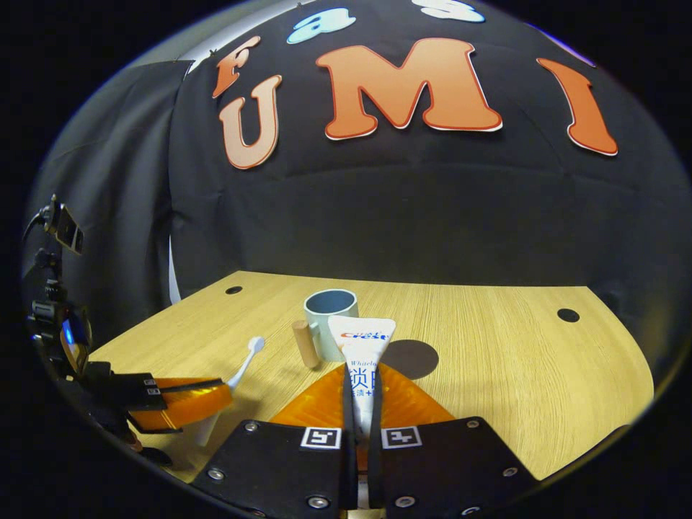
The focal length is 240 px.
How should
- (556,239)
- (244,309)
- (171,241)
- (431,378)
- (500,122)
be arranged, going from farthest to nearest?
(171,241) → (244,309) → (556,239) → (500,122) → (431,378)

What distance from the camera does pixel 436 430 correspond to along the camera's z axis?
0.057 m

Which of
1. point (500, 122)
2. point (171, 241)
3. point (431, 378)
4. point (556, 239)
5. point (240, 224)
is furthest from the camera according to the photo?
point (171, 241)

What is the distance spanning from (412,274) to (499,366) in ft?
1.012

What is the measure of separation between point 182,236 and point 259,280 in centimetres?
48.3

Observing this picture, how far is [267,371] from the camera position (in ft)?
0.942

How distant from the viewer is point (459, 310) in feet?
1.227

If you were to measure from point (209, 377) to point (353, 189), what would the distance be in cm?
48.5

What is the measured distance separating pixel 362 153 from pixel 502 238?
342 millimetres

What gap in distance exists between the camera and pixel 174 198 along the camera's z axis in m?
0.721

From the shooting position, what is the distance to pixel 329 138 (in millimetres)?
445

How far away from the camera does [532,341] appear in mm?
249

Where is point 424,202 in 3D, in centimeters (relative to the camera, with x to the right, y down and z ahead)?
(15.1, -12.6, 42.3)

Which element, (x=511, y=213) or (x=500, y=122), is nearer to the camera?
(x=500, y=122)

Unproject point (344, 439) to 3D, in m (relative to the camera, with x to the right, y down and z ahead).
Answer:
(-0.002, 0.077, 0.062)

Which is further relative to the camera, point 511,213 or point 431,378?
point 511,213

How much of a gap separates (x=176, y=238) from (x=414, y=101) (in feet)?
3.255

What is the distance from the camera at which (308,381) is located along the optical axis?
0.875 ft

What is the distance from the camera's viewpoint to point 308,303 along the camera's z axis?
0.300 meters

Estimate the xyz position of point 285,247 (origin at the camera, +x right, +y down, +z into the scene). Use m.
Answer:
(-0.170, -0.038, 0.630)

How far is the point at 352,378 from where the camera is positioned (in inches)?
4.50

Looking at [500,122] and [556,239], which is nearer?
[500,122]
